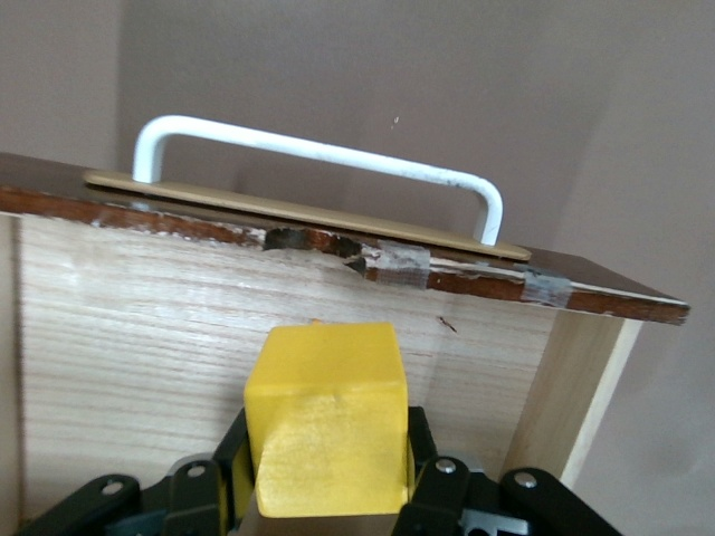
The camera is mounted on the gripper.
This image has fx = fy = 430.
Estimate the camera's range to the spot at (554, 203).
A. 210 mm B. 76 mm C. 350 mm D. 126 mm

C. 350 mm

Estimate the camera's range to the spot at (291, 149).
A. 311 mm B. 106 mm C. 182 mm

C. 182 mm

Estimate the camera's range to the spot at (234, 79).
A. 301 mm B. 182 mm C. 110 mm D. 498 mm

A. 301 mm

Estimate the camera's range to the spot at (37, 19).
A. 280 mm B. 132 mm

A. 280 mm

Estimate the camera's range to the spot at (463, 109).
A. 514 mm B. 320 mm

B. 320 mm

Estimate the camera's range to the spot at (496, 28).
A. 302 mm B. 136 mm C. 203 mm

A. 302 mm

